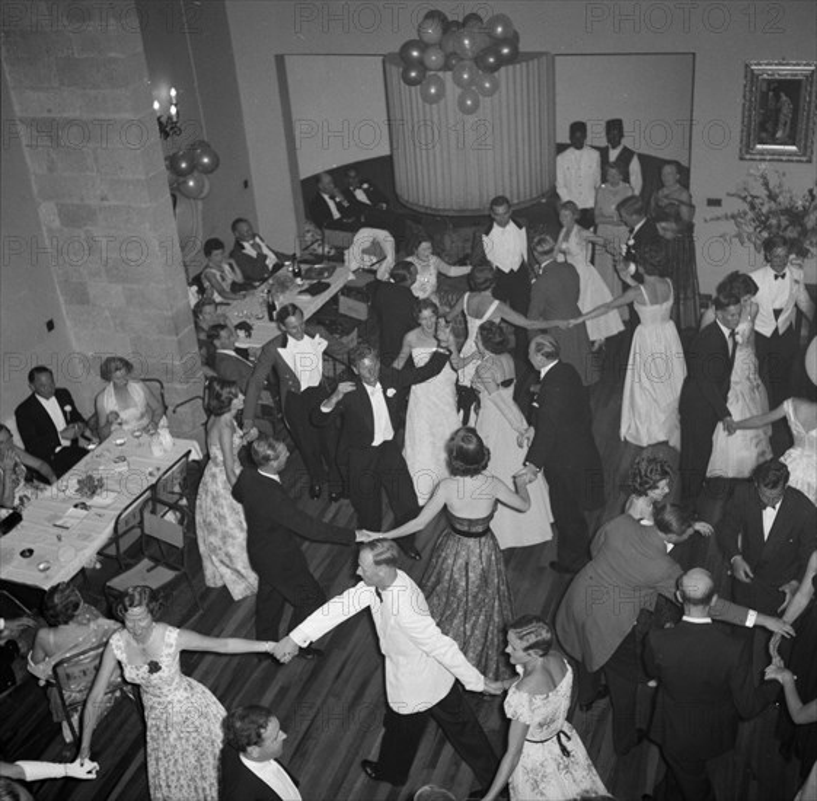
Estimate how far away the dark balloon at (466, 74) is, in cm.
939.8
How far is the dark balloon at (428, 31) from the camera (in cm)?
926.6
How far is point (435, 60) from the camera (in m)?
9.41
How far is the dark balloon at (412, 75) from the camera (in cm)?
969.5
